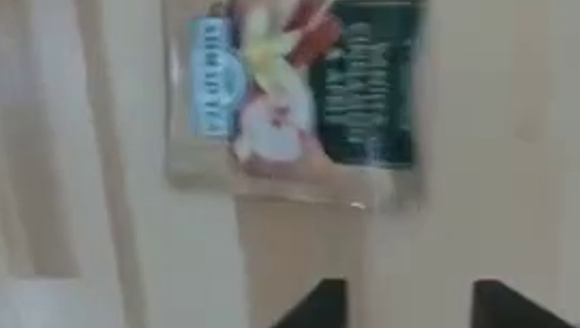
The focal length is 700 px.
From the viewpoint of this photo, the point at <369, 251> is 0.191 m away.
The point at <16, 78> appears at a camera distance of 0.223 m.
The point at <93, 185> lies at roughly 0.220 m from the camera.
The point at <129, 131> sits 0.212 m from the camera.
The point at <369, 251> and the point at <178, 1> are 0.088 m apart.
The range from the camera to the point at <127, 80> is 0.209 m.
In this image, the depth of the point at <178, 1> is roughly 0.199 m.
From where the picture was taken, the point at <90, 26> is about 0.211 m away.
